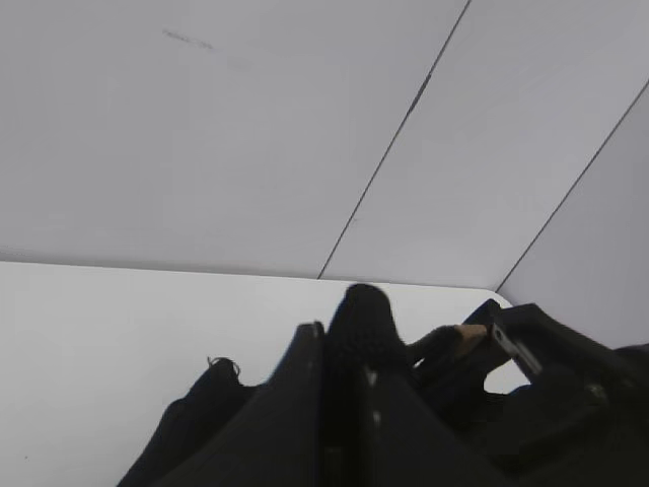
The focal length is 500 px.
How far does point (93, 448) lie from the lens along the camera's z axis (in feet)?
1.189

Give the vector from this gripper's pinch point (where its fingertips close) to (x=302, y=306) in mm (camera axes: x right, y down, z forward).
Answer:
(-32, 63, 490)

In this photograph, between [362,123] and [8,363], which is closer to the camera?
[8,363]

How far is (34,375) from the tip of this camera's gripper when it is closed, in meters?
0.365

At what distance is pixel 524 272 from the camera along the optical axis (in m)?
0.836

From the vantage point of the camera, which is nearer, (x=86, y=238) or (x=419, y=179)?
(x=86, y=238)

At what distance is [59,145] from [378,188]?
34.3 cm

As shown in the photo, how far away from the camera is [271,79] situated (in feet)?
1.527

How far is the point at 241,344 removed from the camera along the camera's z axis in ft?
1.684

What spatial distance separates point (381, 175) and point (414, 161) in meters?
0.044

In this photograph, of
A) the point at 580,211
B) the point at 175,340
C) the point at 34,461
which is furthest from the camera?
the point at 580,211

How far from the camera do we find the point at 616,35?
0.601 meters

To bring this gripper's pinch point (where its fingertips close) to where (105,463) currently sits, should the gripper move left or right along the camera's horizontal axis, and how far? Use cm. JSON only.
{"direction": "left", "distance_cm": 15.9}

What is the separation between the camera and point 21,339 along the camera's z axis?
414 millimetres

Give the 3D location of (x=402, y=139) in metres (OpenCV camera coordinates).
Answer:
(0.086, -0.103, 0.574)

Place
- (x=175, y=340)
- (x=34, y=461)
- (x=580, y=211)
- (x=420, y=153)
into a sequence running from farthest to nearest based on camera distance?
(x=580, y=211) > (x=420, y=153) > (x=175, y=340) > (x=34, y=461)

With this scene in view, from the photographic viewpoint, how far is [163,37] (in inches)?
16.05

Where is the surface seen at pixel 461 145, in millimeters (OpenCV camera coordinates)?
(167, -103, 618)

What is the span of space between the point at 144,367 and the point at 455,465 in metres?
0.426

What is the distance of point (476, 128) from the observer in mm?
608

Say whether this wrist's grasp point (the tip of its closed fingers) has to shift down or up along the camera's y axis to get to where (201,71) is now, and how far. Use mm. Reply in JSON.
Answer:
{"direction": "up", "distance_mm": 170}

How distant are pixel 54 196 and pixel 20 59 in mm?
128

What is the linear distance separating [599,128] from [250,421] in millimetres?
754

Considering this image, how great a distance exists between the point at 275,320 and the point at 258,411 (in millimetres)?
495

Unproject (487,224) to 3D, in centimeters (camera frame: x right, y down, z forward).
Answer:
(23.8, -0.7, 74.3)

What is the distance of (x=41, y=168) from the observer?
17.30 inches
